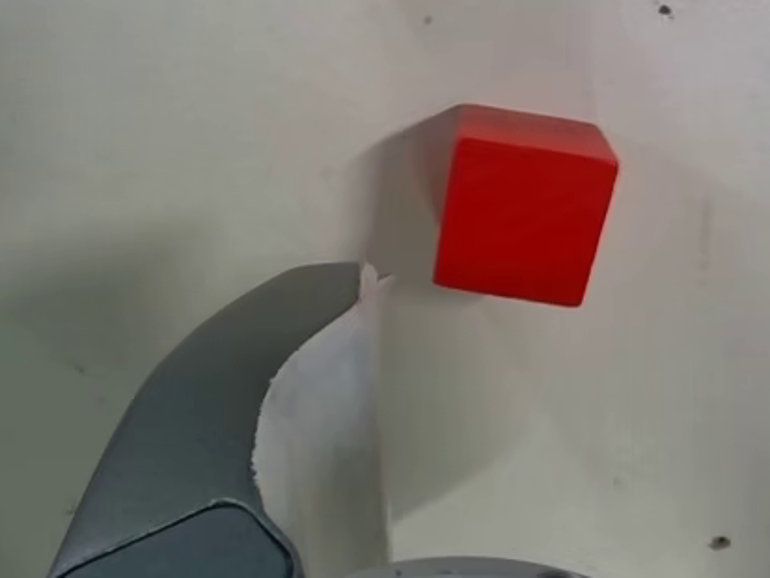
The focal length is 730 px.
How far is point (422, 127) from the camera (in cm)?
21.4
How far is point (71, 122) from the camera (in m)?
0.228
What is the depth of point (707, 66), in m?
0.195
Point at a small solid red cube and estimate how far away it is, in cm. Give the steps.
Location: (532, 179)
Edges: (446, 193), (604, 219)
Span in the image = √((604 - 446)² + (219 - 193)²) = 160 px
Actual span ≈ 4.0 cm
Distance = focal length × actual span / span in the image = 730 × 4.0 / 160 = 18.2 cm
